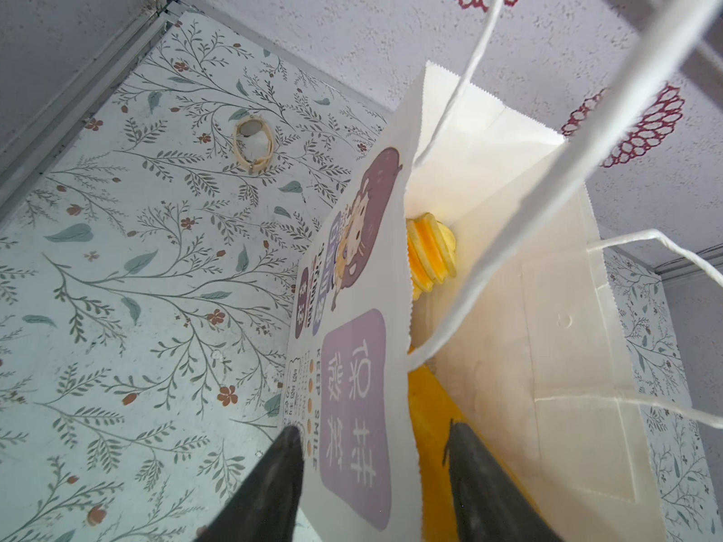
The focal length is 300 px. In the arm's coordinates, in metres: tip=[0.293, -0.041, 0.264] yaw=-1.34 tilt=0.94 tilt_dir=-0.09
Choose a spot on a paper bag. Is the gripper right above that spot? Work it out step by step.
Paper bag: at (346, 369)
Where the gripper would land: (359, 439)
Offset right in the picture ~ 0.002 m
Offset up in the picture ~ 0.025 m
Picture right, in the arm's axes = (cos(yaw), sin(yaw)) = (cos(-1.34), sin(-1.34)) = (0.229, -0.973)
Picture up, in the arm's axes = (-sin(yaw), cos(yaw)) = (0.973, 0.229)
Move = offset right * picture right + offset up * picture up = 0.002 * (0.229, -0.973) + 0.025 * (0.973, 0.229) = (0.025, 0.004) m
New position = tip + move = (0.293, -0.041) + (0.025, 0.004) = (0.318, -0.037) m
Length of the move = sqrt(0.025**2 + 0.004**2) = 0.025 m
Lined up (within 0.02 m)? 0.025 >= 0.02, so no
